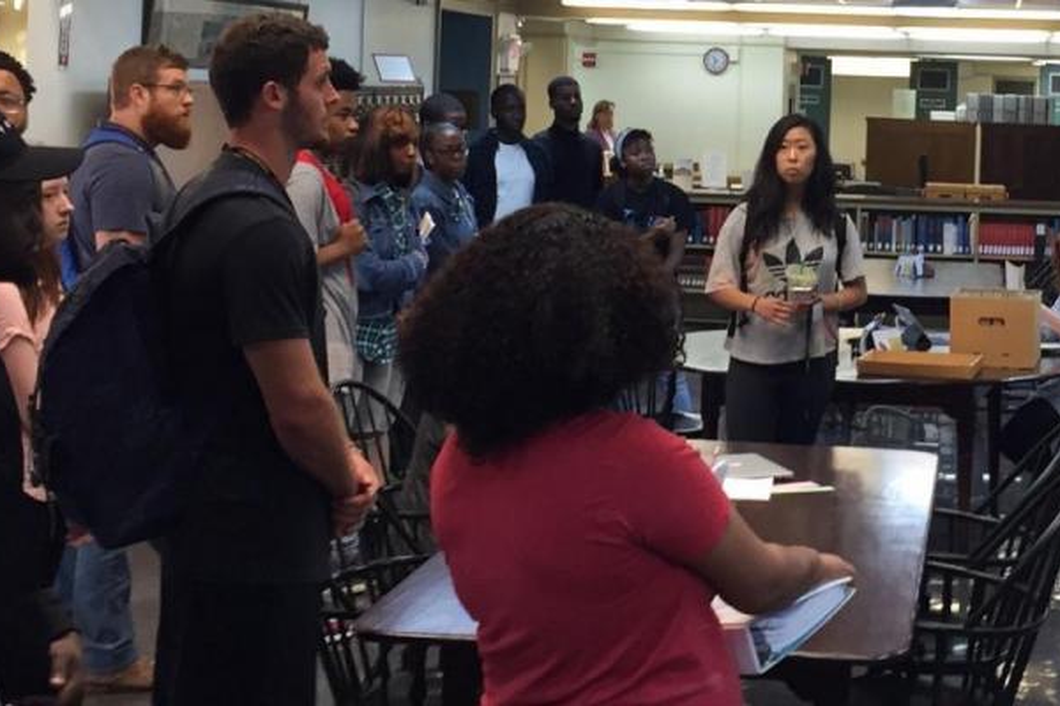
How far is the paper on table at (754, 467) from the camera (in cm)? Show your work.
Edges: (713, 469), (792, 470)
Physical span: about 16.2 cm
Apparent span = sqrt((792 - 713)^2 + (470 - 469)^2) = 79 px
Focal length: about 2050 px
Distance = focal length * physical span / apparent span = 2050 * 16.2 / 79 = 420.4 cm
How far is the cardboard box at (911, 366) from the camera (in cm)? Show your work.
Edges: (858, 363), (981, 367)
Physical span: about 37.1 cm
Apparent span = sqrt((981 - 858)^2 + (367 - 363)^2) = 123 px
Distance = focal length * physical span / apparent span = 2050 * 37.1 / 123 = 618.3 cm
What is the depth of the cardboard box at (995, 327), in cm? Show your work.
Edges: (949, 332), (1040, 332)
Physical span: about 28.6 cm
Apparent span = 1040 - 949 = 91 px
Distance = focal length * physical span / apparent span = 2050 * 28.6 / 91 = 644.3 cm
